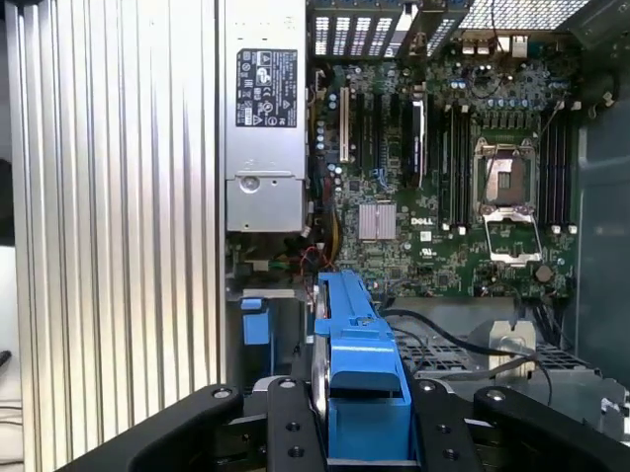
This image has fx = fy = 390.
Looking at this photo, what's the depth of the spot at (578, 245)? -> I'd estimate 48.7 cm.
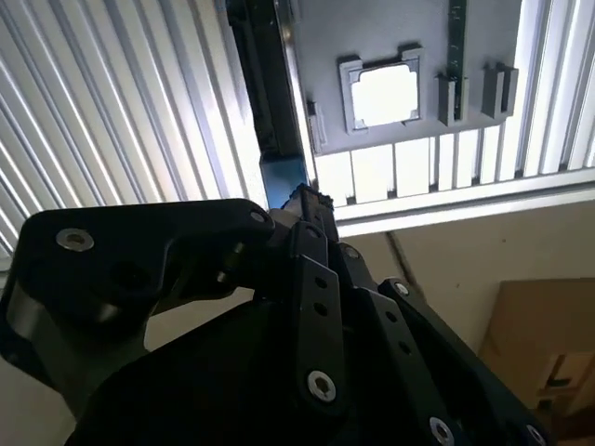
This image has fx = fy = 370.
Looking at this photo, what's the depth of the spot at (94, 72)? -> I'd estimate 30.0 cm.
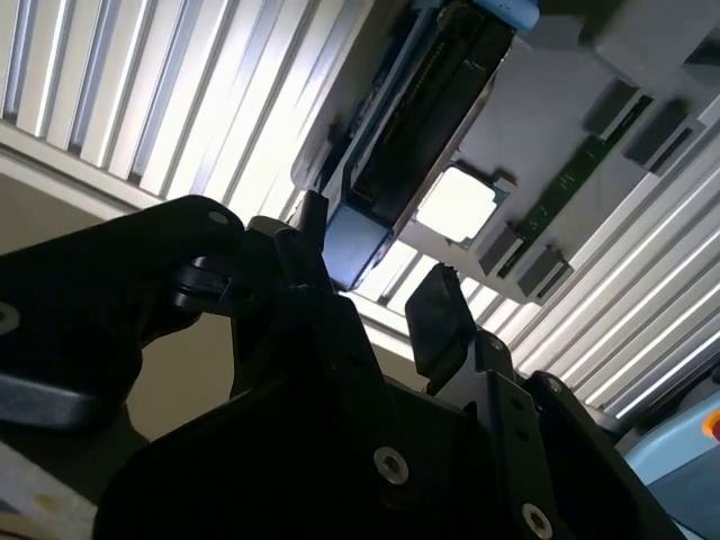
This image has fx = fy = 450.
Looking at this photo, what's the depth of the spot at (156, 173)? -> I'd estimate 31.0 cm.
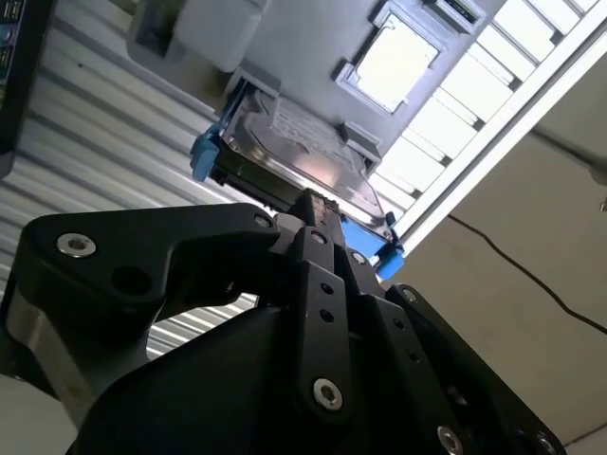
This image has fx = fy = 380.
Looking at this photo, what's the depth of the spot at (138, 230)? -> I'd estimate 8.4 cm.
